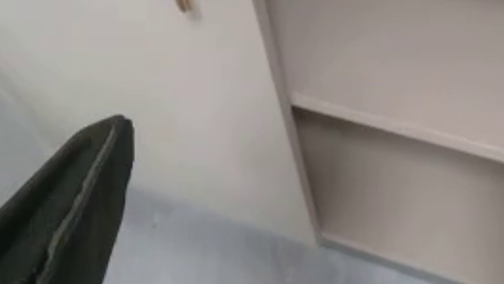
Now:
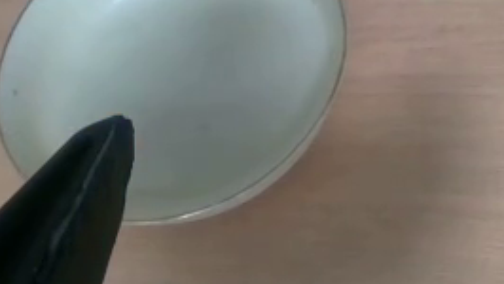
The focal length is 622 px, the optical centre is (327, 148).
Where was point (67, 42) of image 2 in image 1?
out of view
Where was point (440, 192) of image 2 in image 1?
out of view
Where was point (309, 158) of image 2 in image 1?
out of view
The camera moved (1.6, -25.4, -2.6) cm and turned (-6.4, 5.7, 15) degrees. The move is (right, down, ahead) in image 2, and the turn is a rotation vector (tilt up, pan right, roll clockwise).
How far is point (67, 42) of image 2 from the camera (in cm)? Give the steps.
Same point in image 1: out of view, so can't triangulate
Estimated depth ≈ 27.5 cm
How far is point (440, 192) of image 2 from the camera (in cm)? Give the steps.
Same point in image 1: out of view, so can't triangulate
Estimated depth ≈ 23.9 cm
